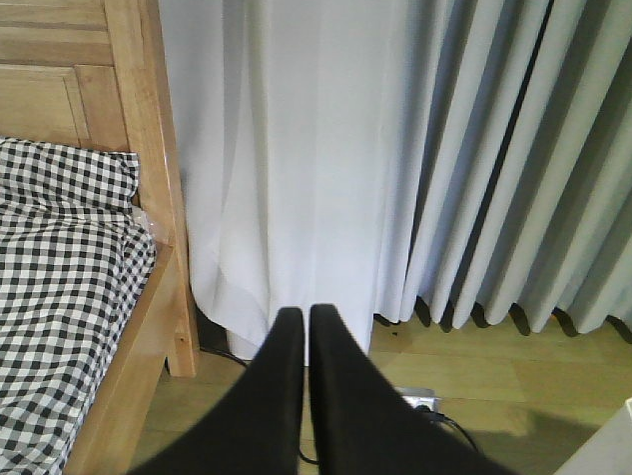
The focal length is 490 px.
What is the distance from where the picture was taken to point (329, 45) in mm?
841

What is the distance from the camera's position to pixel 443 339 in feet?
4.48

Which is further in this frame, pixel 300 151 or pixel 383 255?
pixel 383 255

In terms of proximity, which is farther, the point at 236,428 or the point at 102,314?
the point at 102,314

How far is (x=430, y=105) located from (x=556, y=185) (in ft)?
1.16

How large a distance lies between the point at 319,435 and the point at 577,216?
1.23 meters

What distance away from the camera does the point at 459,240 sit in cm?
119.6

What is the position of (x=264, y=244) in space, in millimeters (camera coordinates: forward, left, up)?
(994, 104, -14)

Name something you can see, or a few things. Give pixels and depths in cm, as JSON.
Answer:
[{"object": "curtain", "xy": [297, 147], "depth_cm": 91.0}]

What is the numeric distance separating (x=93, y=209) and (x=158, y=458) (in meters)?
0.84

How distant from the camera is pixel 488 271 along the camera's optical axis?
1308 millimetres

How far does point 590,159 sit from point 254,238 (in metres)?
0.75

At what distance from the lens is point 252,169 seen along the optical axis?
0.95m

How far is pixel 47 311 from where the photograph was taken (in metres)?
0.65

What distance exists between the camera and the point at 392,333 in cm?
137.1

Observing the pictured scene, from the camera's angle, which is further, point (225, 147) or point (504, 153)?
point (504, 153)

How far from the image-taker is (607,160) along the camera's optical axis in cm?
105.5

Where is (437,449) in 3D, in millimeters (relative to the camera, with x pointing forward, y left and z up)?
(66, -16, -27)
